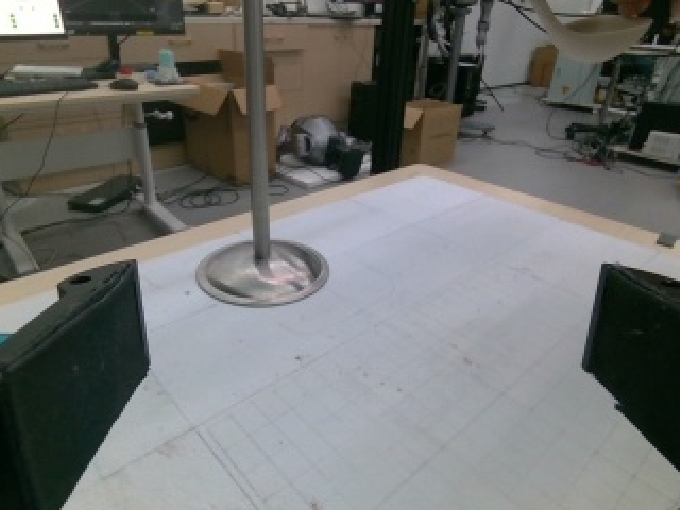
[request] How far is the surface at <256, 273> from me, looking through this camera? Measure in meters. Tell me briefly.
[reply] 0.509 m.
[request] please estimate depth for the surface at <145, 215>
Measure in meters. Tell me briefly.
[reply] I'd say 2.186 m.
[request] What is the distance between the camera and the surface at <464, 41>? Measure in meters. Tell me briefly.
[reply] Depth: 3.781 m.
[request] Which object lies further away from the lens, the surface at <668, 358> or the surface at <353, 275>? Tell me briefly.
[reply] It would be the surface at <353, 275>.
